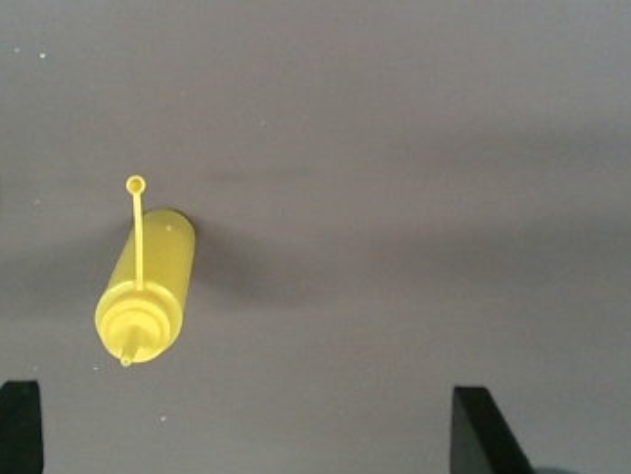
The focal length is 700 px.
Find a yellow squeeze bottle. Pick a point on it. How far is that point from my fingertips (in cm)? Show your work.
Where the fingertips would meet: at (254, 401), depth ≈ 16.4 cm
Yellow squeeze bottle: at (145, 296), depth ≈ 37.6 cm
Ahead = object depth − fingertip depth = 37.6 − 16.4 = 21.2 cm
Right of the fingertips ≈ -7.3 cm
Down from the fingertips ≈ 2.1 cm
Total distance = √(ahead² + right² + down²) = √(21.2² + (-7.3)² + 2.1²) = 22.5 cm
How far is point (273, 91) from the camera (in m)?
0.50
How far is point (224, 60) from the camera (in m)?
0.49
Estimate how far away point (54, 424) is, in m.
0.55
